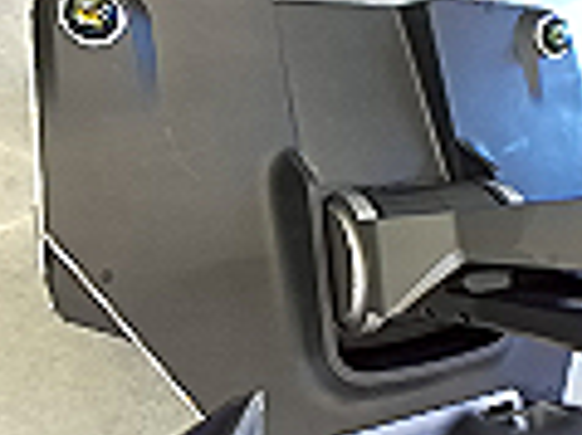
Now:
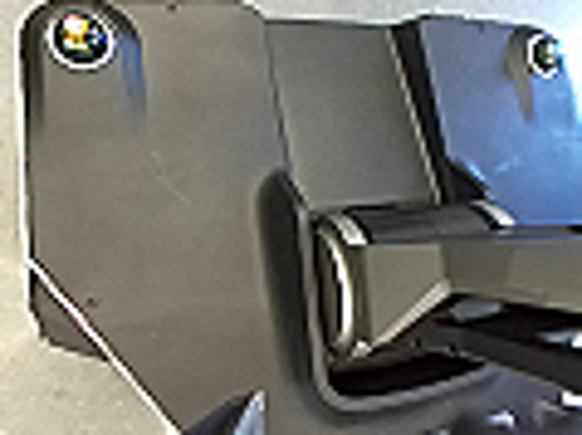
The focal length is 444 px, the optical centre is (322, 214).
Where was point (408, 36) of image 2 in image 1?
[417, 17]
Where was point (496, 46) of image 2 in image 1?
[506, 27]
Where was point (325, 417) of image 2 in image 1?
[335, 393]
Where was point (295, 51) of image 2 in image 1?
[305, 30]
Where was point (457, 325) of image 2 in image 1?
[468, 295]
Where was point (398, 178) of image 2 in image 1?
[407, 159]
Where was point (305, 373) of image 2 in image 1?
[316, 350]
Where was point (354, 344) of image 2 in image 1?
[364, 318]
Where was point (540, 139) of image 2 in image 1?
[548, 120]
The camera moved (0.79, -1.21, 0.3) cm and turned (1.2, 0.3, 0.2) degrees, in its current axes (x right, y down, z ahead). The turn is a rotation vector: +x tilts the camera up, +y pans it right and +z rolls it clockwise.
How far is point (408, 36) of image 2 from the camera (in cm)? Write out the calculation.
Same point in image 1: (417, 17)
Lens distortion: small
With the camera's turn undone = (417, 17) rotated by (-1.2, -0.3, -0.2) degrees = (413, 28)
Disparity in y = 28 - 36 = -8 px, too small to triangulate
Depth by eye ≈ 54.9 cm
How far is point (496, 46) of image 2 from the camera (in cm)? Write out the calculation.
Same point in image 1: (506, 27)
Lens distortion: small
With the camera's turn undone = (506, 27) rotated by (-1.2, -0.3, -0.2) degrees = (501, 38)
Disparity in y = 38 - 46 = -8 px, too small to triangulate
Depth by eye ≈ 56.6 cm
